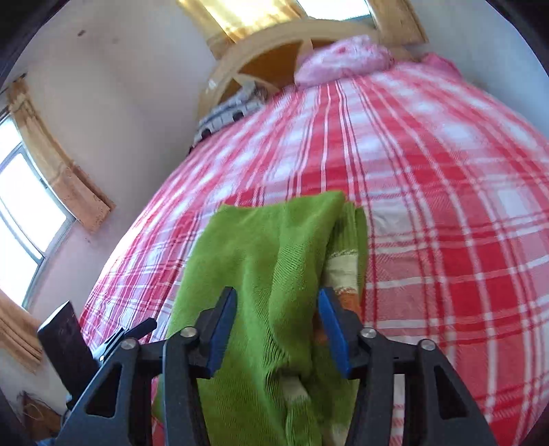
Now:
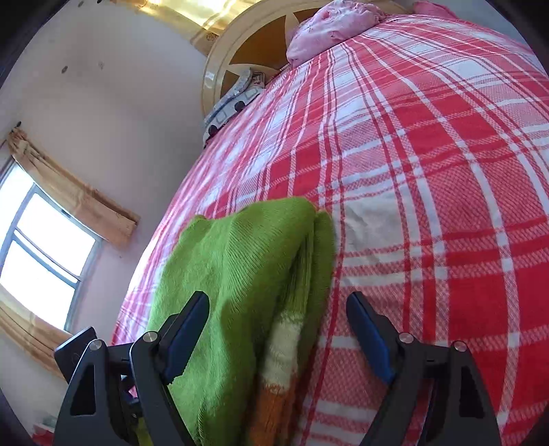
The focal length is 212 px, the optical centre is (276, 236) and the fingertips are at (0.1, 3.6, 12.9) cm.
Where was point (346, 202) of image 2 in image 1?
[372, 207]
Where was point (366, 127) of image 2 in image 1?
[383, 160]
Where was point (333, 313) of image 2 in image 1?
[375, 278]
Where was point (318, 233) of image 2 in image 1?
[357, 219]
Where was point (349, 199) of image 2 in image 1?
[374, 205]
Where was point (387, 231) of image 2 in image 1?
[401, 224]
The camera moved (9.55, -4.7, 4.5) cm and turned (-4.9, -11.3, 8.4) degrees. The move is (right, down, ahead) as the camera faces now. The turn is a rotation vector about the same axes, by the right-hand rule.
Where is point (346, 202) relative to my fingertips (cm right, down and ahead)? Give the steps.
Match in image 1: (372, 207)
Lens distortion: too large to triangulate
Depth ≈ 15.7 cm
Right of the camera ≈ 5.5 cm
Down from the camera ≈ -2.6 cm
From the fingertips = (right, down, depth) − fingertips = (5.5, -2.6, 15.7) − (0.1, 3.6, 12.9) = (5.4, -6.2, 2.8) cm
Would the fingertips close on that exact spot? no
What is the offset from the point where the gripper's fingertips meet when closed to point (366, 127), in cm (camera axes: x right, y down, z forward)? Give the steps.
Match in image 1: (383, 160)
Lens distortion: too large to triangulate
Depth ≈ 18.0 cm
Right of the camera ≈ 9.1 cm
Down from the camera ≈ -11.1 cm
From the fingertips = (right, down, depth) − fingertips = (9.1, -11.1, 18.0) − (0.1, 3.6, 12.9) = (9.0, -14.7, 5.1) cm
Would the fingertips close on that exact spot? no
